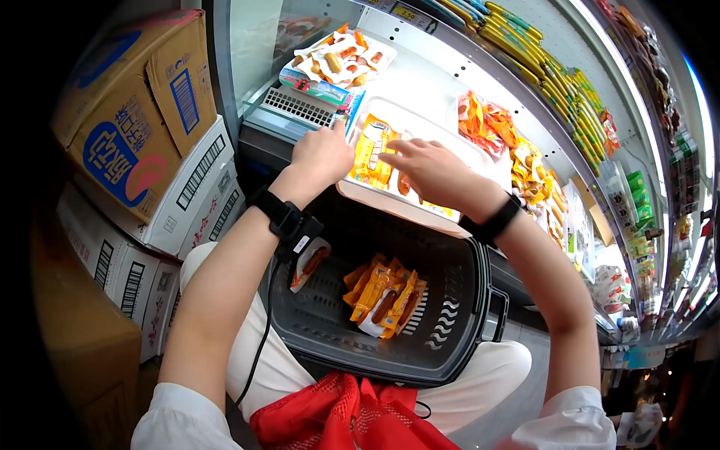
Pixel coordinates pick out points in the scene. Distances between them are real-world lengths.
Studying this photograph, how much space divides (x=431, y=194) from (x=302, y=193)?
14.9 cm

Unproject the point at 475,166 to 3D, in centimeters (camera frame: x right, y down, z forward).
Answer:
(22.2, -17.7, 49.4)

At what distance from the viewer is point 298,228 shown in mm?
259

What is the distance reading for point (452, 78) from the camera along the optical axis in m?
0.77

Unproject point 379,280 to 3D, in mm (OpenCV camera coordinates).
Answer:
(-5, 117, 683)

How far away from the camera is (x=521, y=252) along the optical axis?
8.24 inches

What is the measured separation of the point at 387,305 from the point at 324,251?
0.25 metres

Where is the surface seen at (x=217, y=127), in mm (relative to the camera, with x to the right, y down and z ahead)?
(-289, -200, 294)

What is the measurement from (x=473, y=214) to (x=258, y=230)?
0.23m

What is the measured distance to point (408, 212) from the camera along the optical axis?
0.39 m

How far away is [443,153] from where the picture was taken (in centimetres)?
26.7

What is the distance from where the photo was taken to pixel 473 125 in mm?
566

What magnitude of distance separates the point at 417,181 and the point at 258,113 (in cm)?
42.8

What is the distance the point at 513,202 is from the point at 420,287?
523 mm

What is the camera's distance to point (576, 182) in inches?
35.02

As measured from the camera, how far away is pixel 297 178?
0.23 m

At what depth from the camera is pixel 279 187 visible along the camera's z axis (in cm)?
22.4

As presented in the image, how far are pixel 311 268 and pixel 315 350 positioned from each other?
0.36 meters
